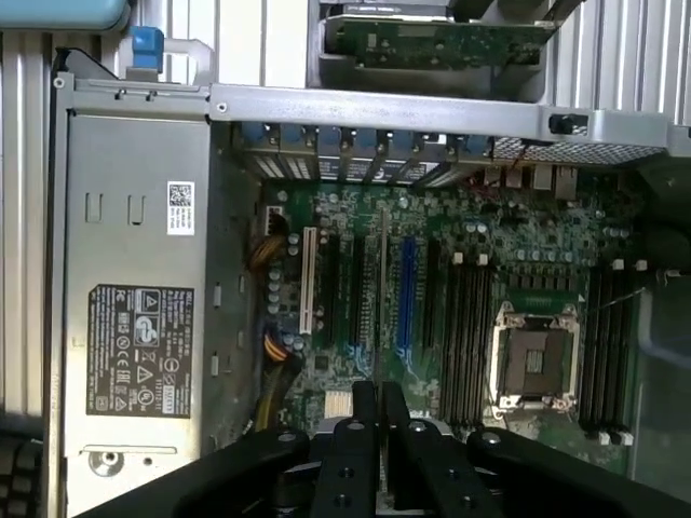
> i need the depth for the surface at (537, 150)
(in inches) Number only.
10.0
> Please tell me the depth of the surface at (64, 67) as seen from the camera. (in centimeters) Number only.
19.5
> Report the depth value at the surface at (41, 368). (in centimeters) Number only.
36.3
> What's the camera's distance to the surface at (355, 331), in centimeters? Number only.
35.0
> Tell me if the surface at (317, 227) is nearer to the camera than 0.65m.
Yep.
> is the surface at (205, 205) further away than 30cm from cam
Nope.
